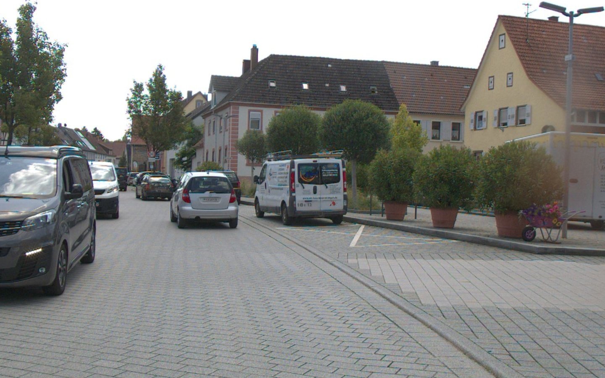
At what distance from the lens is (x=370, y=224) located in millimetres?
20485

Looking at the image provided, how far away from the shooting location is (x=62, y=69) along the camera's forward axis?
2251 cm

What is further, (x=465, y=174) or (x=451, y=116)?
(x=451, y=116)

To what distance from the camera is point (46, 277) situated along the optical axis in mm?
8696

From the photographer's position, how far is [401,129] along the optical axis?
46.2 metres

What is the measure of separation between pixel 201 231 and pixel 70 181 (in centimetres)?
911

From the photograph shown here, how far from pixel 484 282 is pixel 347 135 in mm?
16988

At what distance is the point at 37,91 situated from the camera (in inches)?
894

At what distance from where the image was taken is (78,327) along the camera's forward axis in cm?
710

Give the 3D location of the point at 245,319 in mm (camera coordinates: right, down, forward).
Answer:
(-646, 1399, 7628)

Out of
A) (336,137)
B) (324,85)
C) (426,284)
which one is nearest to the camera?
(426,284)

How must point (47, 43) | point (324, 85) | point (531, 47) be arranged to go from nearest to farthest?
point (47, 43) → point (531, 47) → point (324, 85)

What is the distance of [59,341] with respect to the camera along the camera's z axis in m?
6.55

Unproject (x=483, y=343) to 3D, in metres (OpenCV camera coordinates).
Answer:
(1.72, 1.40, 6.50)

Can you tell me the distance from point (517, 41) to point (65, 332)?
46.1 metres

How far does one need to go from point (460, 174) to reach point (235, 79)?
49.2 metres

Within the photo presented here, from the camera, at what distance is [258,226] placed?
2121 cm

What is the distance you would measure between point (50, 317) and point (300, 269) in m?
5.14

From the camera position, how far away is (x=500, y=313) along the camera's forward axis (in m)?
8.01

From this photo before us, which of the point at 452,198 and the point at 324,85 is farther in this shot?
the point at 324,85

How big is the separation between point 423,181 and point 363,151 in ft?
28.0

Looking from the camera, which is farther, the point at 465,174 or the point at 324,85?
the point at 324,85

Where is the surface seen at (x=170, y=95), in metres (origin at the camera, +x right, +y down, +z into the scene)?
(-11.30, -7.68, 57.87)
